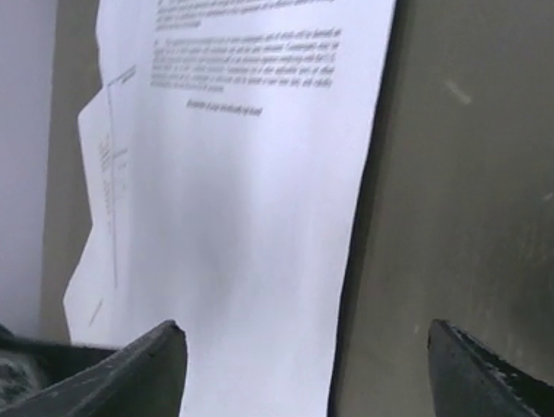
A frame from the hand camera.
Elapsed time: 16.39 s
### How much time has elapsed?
16.39 s

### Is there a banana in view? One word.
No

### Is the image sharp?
No, it is rather blurry, and the printed text is hard to read.

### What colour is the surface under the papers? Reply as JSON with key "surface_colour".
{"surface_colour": "greyish brown"}

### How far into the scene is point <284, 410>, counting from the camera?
22.6 centimetres

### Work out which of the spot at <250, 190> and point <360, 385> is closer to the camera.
point <360, 385>

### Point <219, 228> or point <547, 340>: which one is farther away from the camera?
point <219, 228>

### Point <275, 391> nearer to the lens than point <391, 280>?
no

